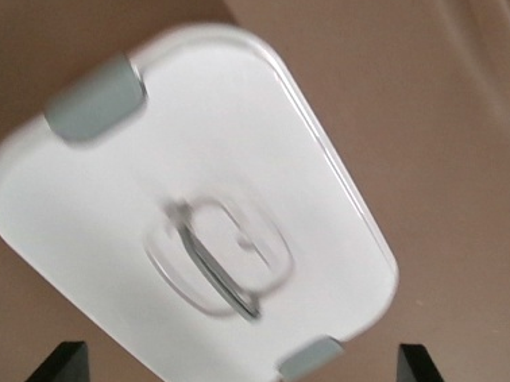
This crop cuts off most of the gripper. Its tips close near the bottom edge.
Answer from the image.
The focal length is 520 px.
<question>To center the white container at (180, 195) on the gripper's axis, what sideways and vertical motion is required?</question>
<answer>61mm left / 27mm up.</answer>
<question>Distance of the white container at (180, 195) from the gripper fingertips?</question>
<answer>Approximately 235mm.</answer>
